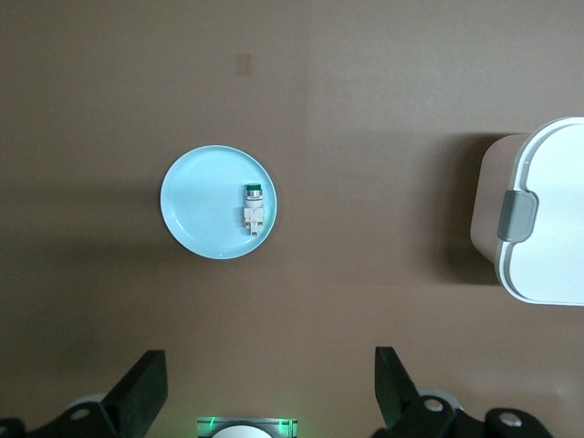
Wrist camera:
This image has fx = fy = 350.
Input: Tell me how far into the scene the spot at pixel (170, 243) sits, measured from the camera. I need it in centimetres. A rough figure will do. Digits only.
Output: 60
Input: Tell me how far into the scene the spot at pixel (314, 33) sits, measured from the camera. I need it in centimetres. A rough figure will do. Digits only.
Output: 52
Input: Tell me how far into the scene the spot at pixel (152, 100) sits, measured from the camera. I need it in centimetres. A rough figure will do. Digits only.
Output: 54
